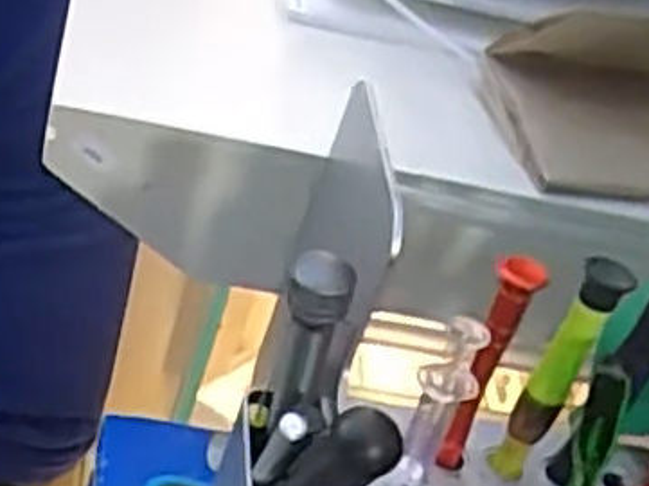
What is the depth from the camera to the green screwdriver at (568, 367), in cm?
36.5
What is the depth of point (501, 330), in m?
0.355
